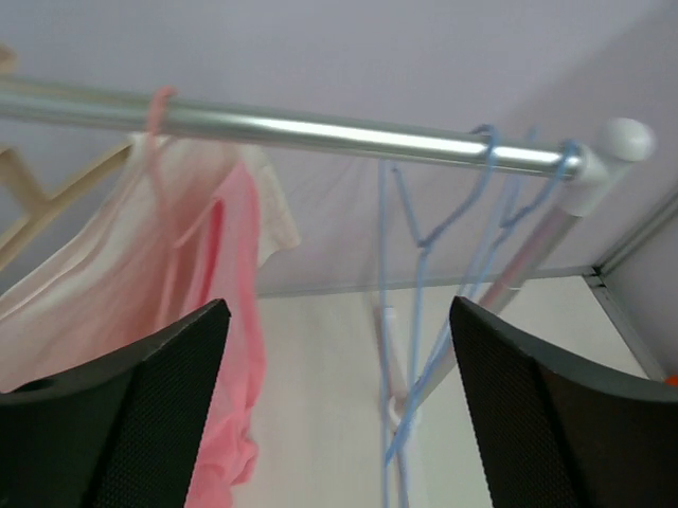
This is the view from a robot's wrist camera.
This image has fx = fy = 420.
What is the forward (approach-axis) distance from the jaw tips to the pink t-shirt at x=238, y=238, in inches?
8.7in

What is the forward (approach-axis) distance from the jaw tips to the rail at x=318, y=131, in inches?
4.0in

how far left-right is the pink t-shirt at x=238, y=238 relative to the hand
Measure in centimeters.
11.0cm left

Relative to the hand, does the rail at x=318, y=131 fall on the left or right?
left

